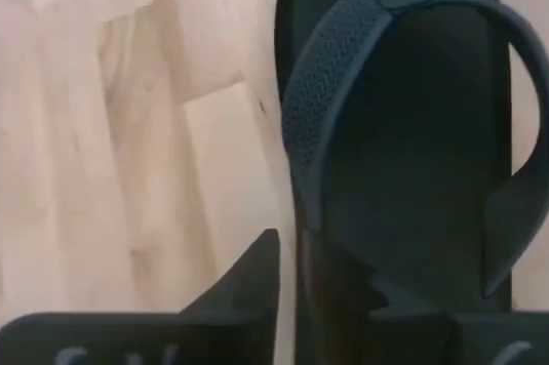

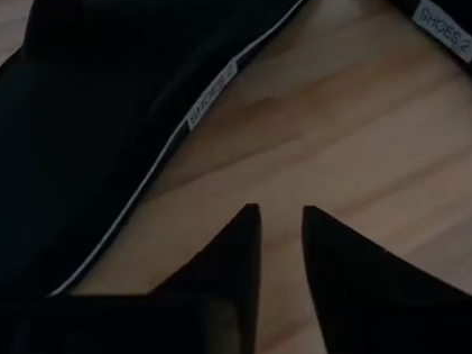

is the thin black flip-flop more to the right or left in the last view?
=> Left
